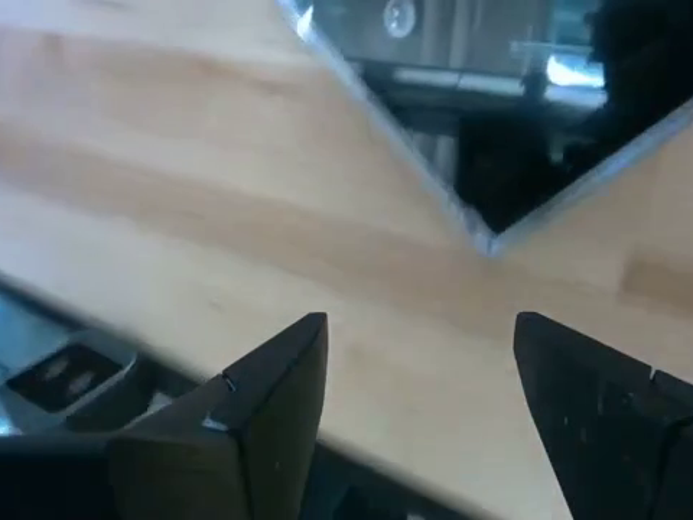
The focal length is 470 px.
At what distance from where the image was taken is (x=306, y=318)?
0.10m

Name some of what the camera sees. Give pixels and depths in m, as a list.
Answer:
- case (542,80): 0.109 m

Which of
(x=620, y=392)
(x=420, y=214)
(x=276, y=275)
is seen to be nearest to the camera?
(x=620, y=392)

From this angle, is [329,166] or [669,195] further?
[329,166]

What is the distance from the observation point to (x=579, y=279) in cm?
12.2

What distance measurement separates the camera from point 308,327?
0.321 feet

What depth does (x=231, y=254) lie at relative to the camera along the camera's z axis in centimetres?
19.2

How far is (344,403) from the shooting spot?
0.19 meters

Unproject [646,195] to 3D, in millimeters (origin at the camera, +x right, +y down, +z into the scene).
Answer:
(72, -16, 106)

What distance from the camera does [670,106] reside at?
9.7 cm

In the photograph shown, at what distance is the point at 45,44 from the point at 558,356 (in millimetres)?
228

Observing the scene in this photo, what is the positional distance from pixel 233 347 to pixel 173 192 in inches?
2.83

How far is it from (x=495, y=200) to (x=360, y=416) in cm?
10.7

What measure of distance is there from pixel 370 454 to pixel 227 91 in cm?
15.0

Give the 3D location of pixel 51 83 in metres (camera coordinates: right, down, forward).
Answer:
(-0.126, -0.076, 0.211)

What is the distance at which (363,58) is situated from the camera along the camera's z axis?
132 mm

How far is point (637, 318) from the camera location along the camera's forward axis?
118 mm

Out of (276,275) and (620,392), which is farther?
(276,275)
